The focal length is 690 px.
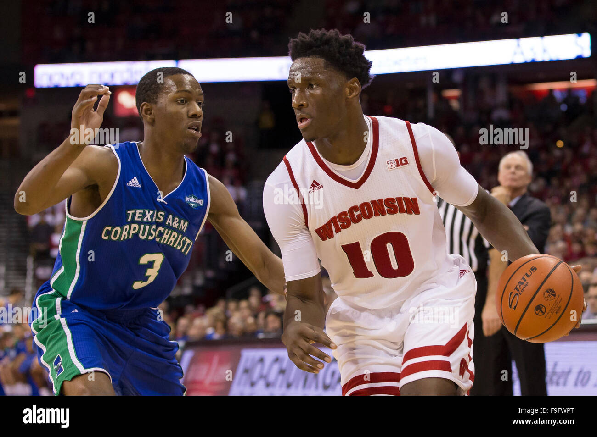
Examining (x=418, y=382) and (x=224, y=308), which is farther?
(x=224, y=308)

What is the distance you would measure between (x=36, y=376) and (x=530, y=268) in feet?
26.1

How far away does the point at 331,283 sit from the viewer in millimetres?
3430

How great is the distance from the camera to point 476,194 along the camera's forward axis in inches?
130

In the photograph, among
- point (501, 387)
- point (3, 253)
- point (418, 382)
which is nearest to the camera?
point (418, 382)

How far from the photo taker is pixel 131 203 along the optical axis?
346cm

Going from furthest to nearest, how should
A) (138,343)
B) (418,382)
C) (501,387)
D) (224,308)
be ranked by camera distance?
1. (224,308)
2. (501,387)
3. (138,343)
4. (418,382)

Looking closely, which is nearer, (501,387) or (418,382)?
(418,382)

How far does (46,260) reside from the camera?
12.8m

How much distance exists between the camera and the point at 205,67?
51.0 ft

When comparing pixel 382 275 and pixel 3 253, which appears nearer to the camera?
pixel 382 275

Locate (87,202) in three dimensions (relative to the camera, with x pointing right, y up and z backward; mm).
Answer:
(-1057, 78, -3432)

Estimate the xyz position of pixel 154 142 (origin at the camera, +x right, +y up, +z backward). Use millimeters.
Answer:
(-772, 405, -3660)

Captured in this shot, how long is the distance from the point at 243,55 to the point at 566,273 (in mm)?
13104

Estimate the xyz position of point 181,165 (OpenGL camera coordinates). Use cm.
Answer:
(-64, 29, -377)

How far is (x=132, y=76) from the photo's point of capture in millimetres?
15711

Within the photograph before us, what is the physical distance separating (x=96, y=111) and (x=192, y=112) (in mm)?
611

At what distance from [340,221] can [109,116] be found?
626 inches

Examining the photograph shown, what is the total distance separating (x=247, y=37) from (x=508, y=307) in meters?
14.5

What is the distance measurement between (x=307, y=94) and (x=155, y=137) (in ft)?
3.16

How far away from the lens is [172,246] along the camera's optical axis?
11.7 feet

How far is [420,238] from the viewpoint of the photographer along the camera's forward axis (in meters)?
3.25

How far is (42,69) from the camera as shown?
52.6 feet
